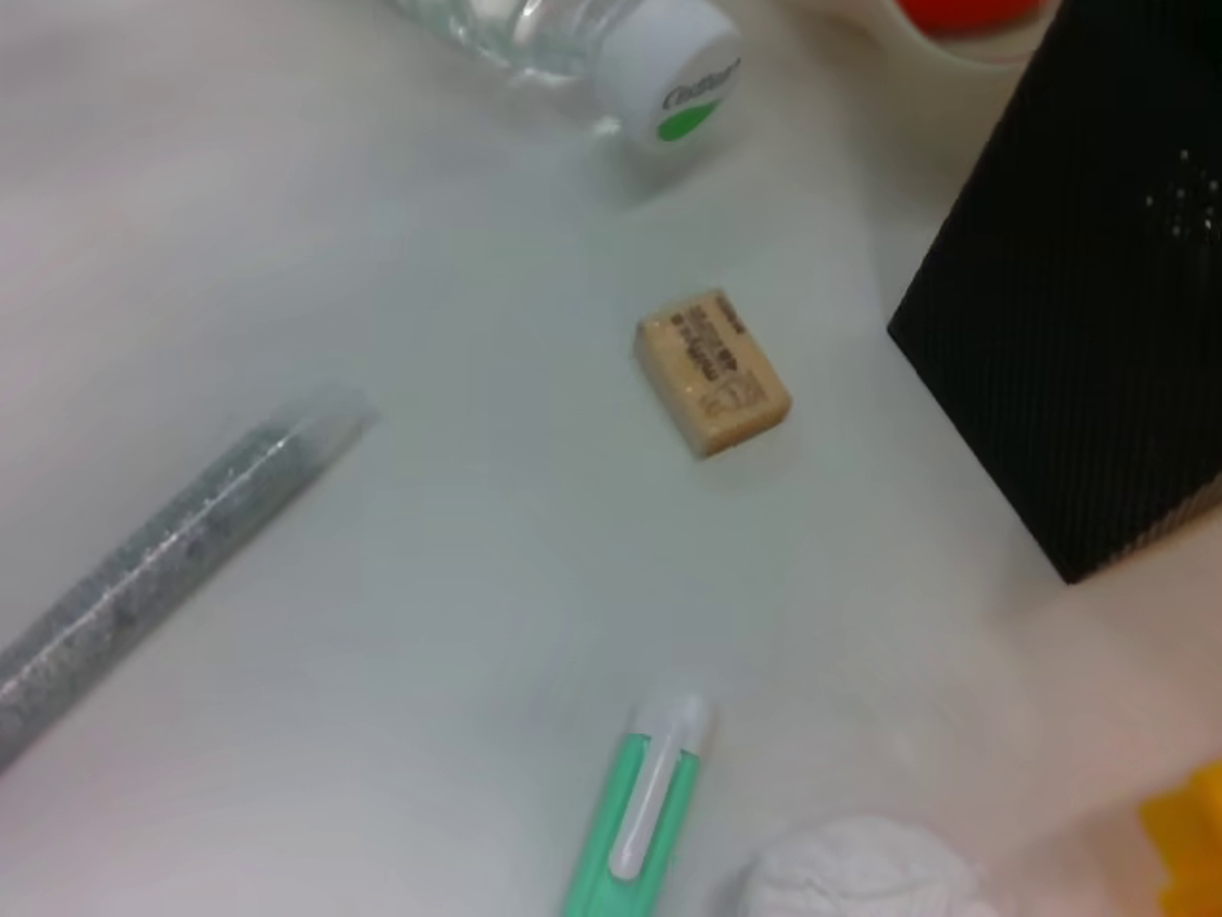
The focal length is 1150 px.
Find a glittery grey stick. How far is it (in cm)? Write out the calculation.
Location: (83, 635)
Endpoints: (135, 533), (189, 590)
Size in the image = sqrt((189 - 135)**2 + (590 - 533)**2) = 79 px
Real size ~ 1.5 cm
Depth = focal length * real size / size in the image = 1150 * 1.5 / 79 = 21.8 cm
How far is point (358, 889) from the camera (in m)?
0.211
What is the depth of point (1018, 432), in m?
0.239
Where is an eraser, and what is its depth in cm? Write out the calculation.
Location: (718, 386)
Endpoints: (670, 306), (749, 437)
Size in the image = sqrt((749 - 670)**2 + (437 - 306)**2) = 153 px
Real size ~ 3.3 cm
Depth = focal length * real size / size in the image = 1150 * 3.3 / 153 = 24.8 cm
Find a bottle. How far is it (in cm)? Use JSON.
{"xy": [659, 62], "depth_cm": 24.6}
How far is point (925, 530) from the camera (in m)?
0.249
